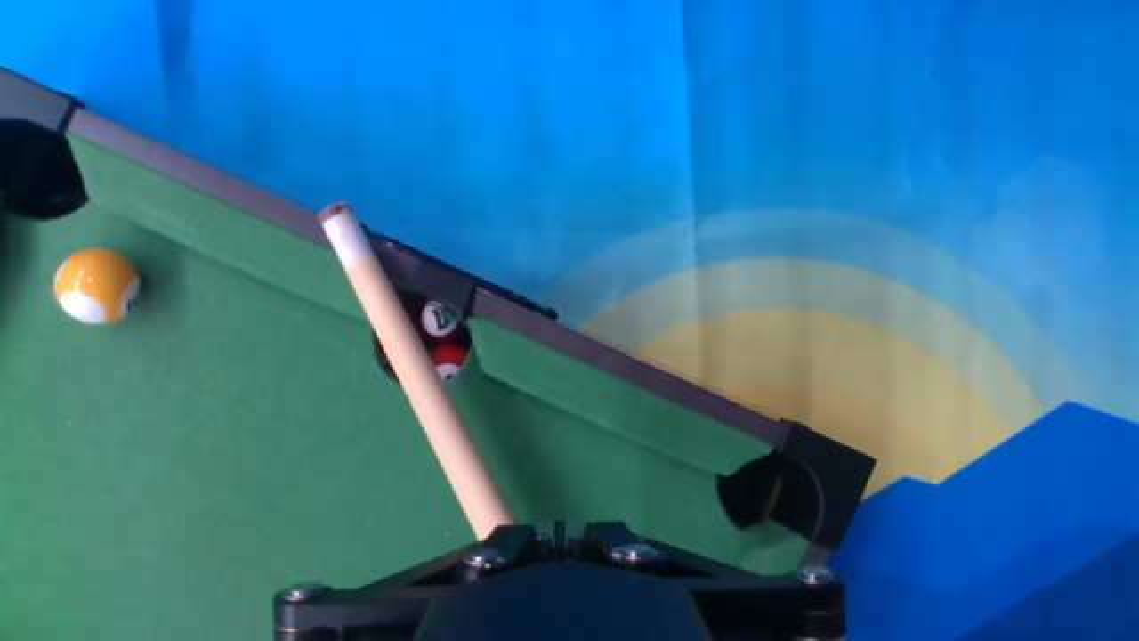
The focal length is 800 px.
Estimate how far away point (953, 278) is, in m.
0.380
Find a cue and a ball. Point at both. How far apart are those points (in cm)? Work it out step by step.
Cue: pixel (456, 453), depth ≈ 27.9 cm
Ball: pixel (96, 276), depth ≈ 26.7 cm
Difference in the image plane ≈ 13.2 cm
Depth difference = 27.9 - 26.7 = 1.2 cm
Straight-line distance = sqrt(difference in the image plane^2 + depth difference^2) = sqrt(13.2^2 + 1.2^2) = 13.3 cm
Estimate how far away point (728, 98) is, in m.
0.363
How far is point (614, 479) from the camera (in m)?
0.311
